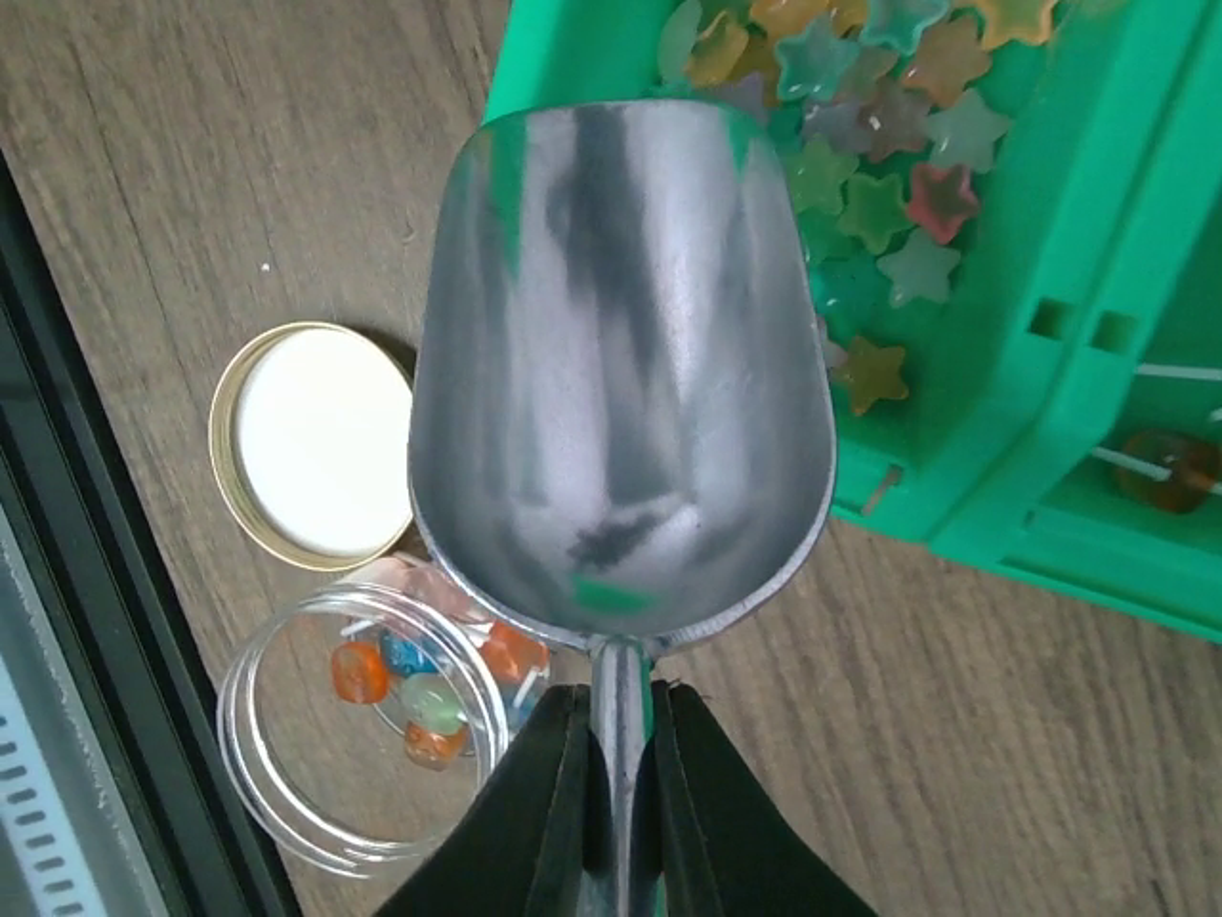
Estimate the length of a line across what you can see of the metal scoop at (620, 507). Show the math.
True span ≈ 5.3 cm
Edge pixels: (422, 534), (831, 480)
Apparent span = √((831 - 422)² + (534 - 480)²) = 413 px
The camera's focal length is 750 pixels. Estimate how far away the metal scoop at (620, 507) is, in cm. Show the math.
Depth = focal length · true span / apparent span = 750 · 5.3 / 413 = 9.6 cm
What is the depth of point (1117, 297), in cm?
12.7
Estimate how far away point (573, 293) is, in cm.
11.2
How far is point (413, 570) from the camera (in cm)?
24.5
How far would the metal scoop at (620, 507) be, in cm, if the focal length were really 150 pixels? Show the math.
Depth = focal length · true span / apparent span = 150 · 5.3 / 413 = 1.9 cm
